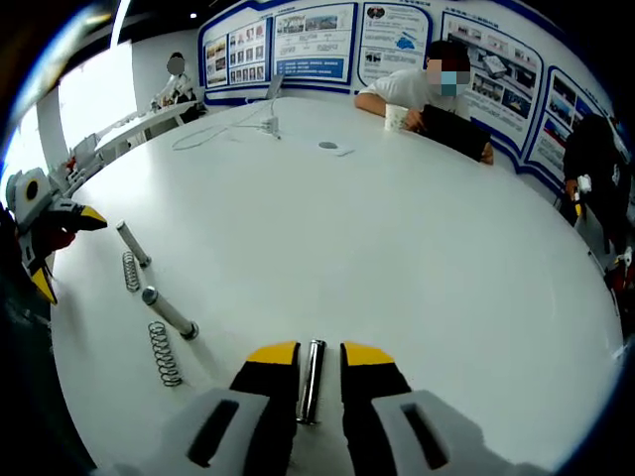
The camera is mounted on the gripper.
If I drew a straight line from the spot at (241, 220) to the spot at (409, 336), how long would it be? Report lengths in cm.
20.2 cm.

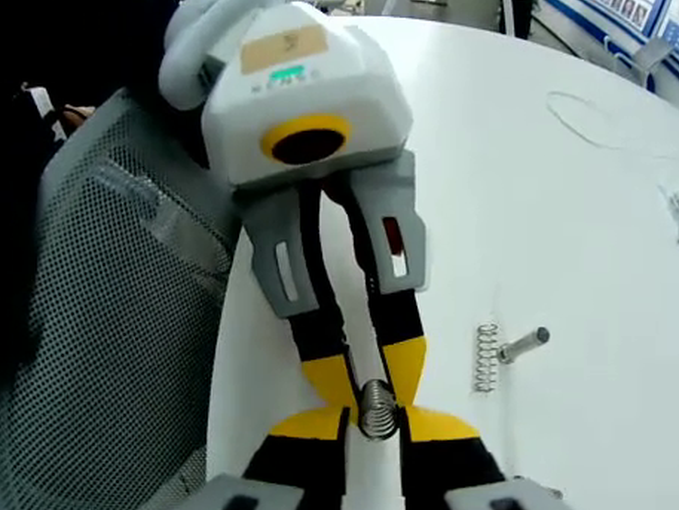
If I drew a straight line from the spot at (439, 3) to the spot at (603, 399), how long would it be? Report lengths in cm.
374.9 cm.

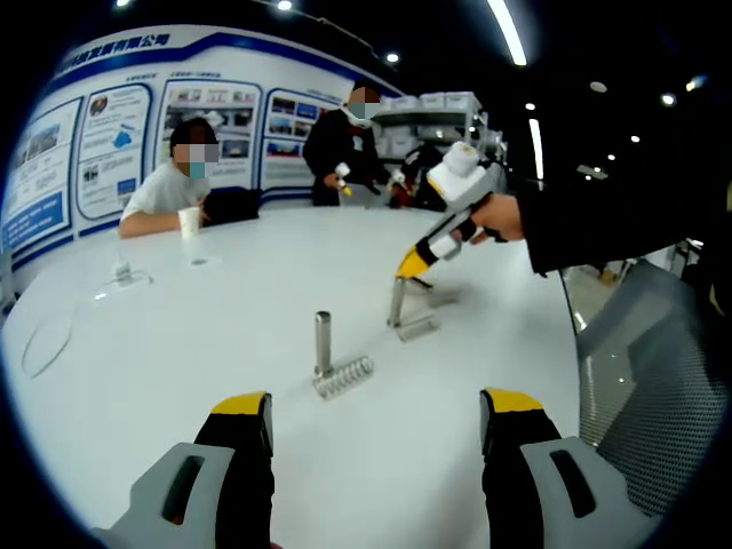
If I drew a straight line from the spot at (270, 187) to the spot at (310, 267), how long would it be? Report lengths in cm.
208.2 cm.

